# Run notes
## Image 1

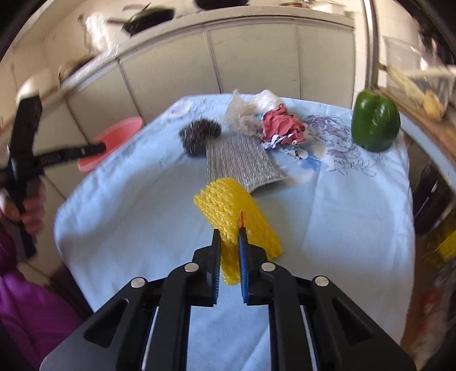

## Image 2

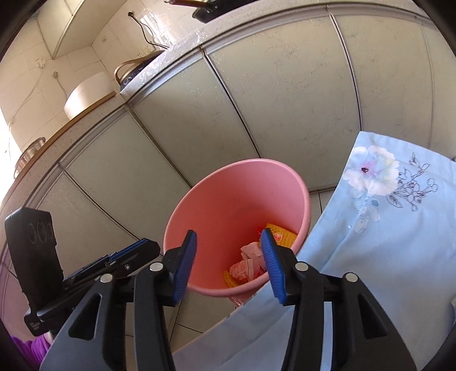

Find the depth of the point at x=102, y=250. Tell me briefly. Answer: It's 40.9 centimeters away.
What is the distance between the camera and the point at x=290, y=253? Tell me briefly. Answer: The camera is 9.2 centimeters from the point at x=290, y=253.
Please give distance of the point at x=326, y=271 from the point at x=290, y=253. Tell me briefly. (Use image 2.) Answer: Close to 7.8 centimeters.
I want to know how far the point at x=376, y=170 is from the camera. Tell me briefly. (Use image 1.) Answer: Looks like 16.5 centimeters.
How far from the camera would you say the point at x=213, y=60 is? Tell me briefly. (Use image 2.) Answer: The camera is 41.2 centimeters from the point at x=213, y=60.
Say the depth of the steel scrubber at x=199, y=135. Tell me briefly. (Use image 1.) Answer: Depth: 23.8 centimeters.
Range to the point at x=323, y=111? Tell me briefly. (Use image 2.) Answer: I'd say 45.0 centimeters.
